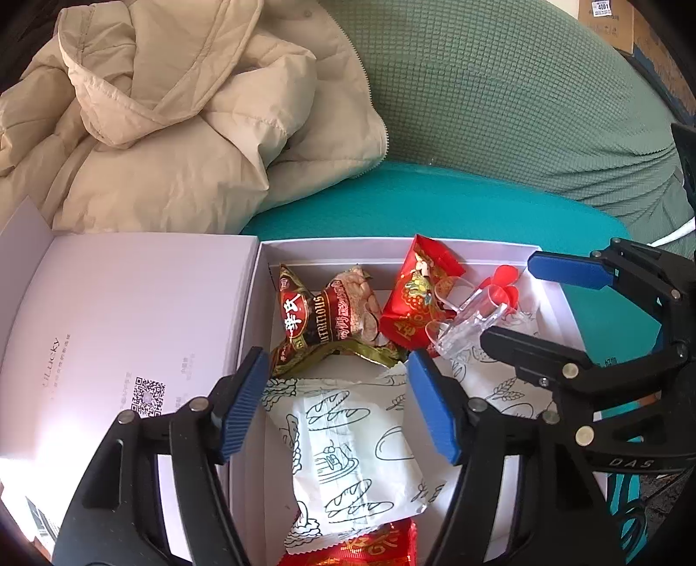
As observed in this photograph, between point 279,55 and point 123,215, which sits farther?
point 279,55

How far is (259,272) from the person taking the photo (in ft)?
0.54

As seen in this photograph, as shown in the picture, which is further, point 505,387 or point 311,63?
point 311,63

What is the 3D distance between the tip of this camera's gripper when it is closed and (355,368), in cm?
5.5

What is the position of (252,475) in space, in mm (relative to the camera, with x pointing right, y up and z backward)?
(-48, -107, -112)

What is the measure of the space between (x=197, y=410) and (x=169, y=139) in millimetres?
213

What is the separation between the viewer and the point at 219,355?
0.12 metres

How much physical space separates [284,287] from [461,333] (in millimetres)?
118

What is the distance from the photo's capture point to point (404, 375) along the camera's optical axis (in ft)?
0.50

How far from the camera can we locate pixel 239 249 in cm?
15.9

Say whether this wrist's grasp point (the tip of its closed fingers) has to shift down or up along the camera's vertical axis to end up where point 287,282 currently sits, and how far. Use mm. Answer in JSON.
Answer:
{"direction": "up", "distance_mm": 33}

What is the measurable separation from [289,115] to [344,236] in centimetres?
12.3

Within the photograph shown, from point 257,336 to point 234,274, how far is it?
0.04 metres

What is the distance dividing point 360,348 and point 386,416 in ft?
0.19

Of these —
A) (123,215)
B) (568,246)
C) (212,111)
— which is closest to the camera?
(123,215)

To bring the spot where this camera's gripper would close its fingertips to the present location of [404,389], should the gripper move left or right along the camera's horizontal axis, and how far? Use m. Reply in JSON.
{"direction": "right", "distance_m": 0.036}

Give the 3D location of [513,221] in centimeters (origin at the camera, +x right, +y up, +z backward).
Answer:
(21.4, 7.1, -27.5)

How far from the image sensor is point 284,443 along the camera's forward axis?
5.68 inches

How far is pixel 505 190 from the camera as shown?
1.019ft

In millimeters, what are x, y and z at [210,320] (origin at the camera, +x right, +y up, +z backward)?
(-68, -21, -128)

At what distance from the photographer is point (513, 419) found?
0.07 metres

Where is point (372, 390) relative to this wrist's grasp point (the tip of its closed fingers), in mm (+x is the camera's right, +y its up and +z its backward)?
(17, -24, -2)

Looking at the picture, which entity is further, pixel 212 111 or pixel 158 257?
pixel 212 111

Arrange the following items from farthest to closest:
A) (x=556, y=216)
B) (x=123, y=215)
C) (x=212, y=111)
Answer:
(x=556, y=216)
(x=212, y=111)
(x=123, y=215)

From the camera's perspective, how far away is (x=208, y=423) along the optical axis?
67 millimetres

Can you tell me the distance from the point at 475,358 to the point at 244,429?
0.14 meters

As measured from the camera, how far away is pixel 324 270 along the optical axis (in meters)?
0.19
